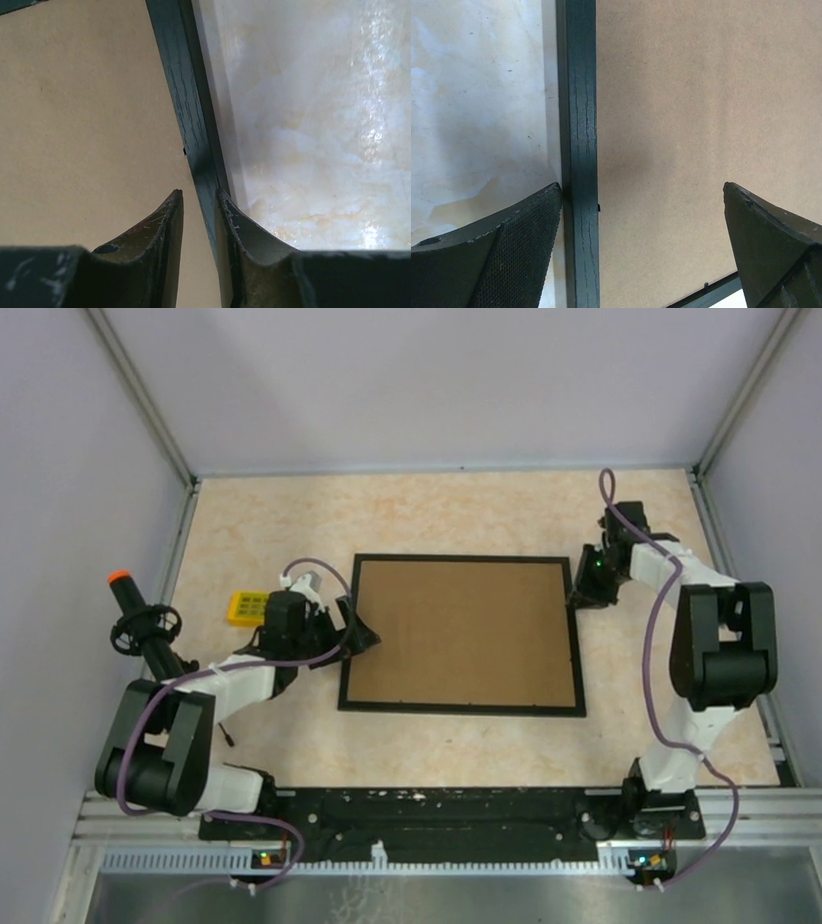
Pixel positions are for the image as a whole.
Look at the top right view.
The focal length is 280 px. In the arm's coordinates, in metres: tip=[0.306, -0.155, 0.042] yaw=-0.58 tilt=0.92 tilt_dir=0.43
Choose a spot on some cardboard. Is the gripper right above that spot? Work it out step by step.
Cardboard: pixel (738, 96)
Where the gripper would land: (618, 181)
Offset right in the picture ≈ 0.109 m
Offset up in the picture ≈ 0.056 m
Picture right, in the arm's axes = (cos(yaw), sin(yaw)) = (cos(-0.58), sin(-0.58)) = (0.836, -0.548)
Picture up, in the arm's axes = (-sin(yaw), cos(yaw)) = (0.548, 0.836)
Move = offset right × picture right + offset up × picture up = 0.109 × (0.836, -0.548) + 0.056 × (0.548, 0.836) = (0.122, -0.013) m
Target = tip + move = (0.306, -0.155) + (0.122, -0.013) = (0.428, -0.168) m
Distance to move = √(0.122² + (-0.013)²) = 0.123 m
Lined up (within 0.02 m)? 0.123 ≥ 0.02, so no
